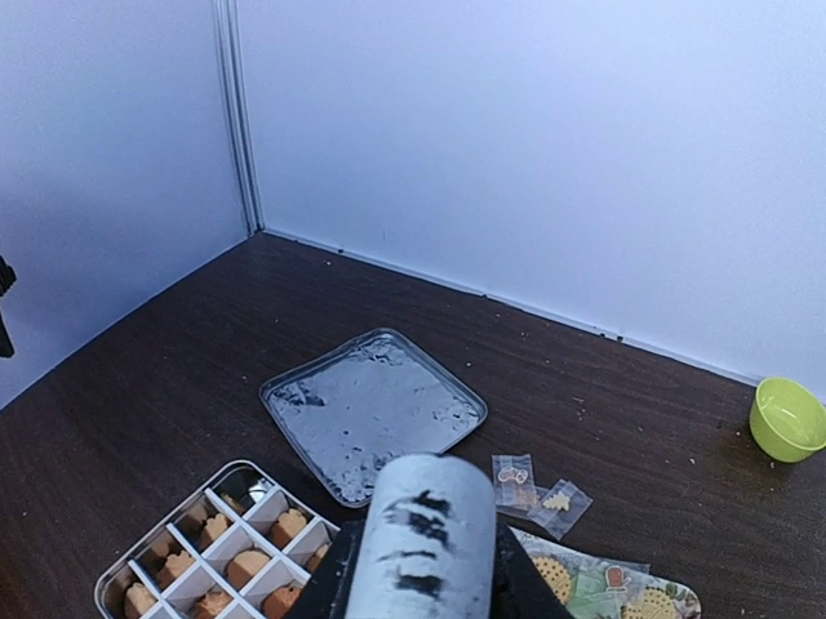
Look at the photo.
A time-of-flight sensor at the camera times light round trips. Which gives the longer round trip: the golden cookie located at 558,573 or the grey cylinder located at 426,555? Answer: The golden cookie
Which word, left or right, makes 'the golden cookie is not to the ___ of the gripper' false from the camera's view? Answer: Right
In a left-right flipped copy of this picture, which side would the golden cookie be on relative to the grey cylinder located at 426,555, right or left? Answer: Left
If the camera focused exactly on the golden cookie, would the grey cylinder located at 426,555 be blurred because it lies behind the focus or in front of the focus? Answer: In front of the focus
